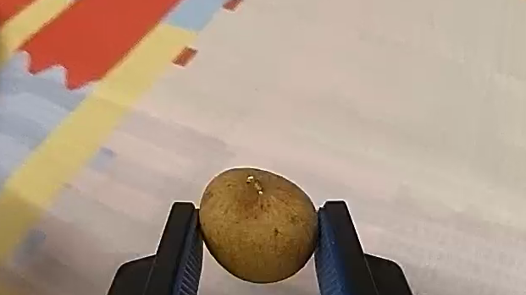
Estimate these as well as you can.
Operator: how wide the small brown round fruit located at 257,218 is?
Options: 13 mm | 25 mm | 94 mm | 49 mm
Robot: 25 mm
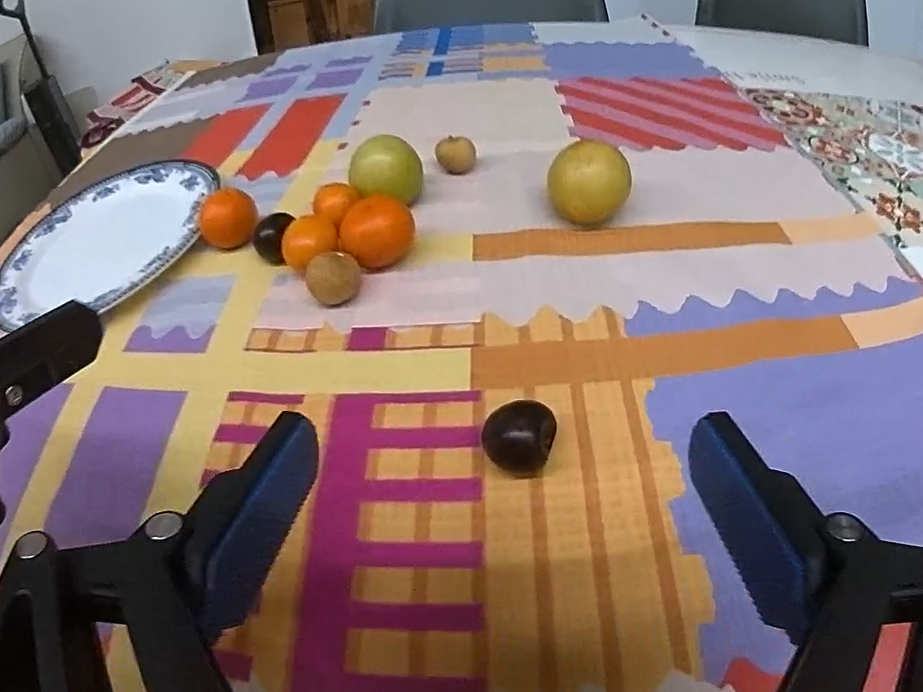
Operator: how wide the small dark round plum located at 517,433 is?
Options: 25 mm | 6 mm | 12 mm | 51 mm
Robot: 25 mm
